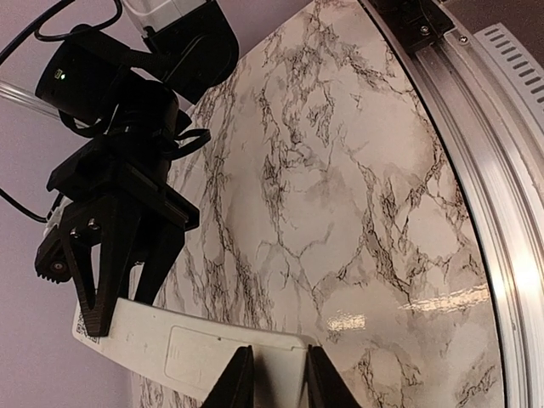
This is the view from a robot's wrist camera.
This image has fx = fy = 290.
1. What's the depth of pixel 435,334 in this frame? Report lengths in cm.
Looks like 18.9 cm.
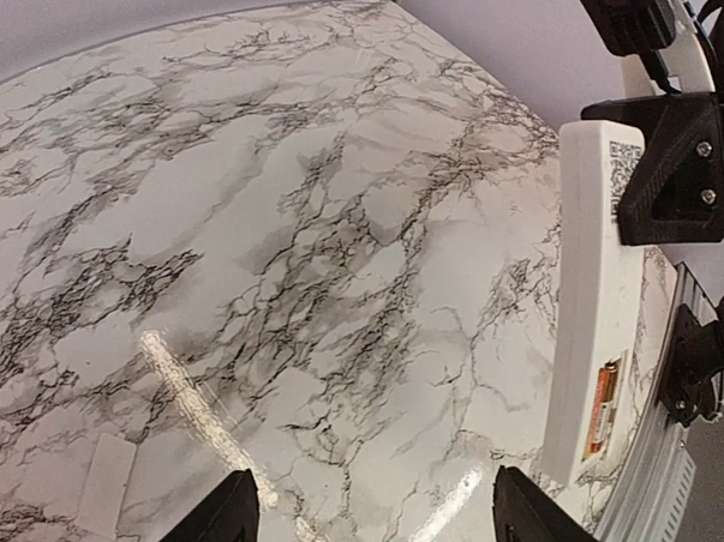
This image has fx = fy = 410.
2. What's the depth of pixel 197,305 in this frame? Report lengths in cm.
Looks like 25.7 cm.
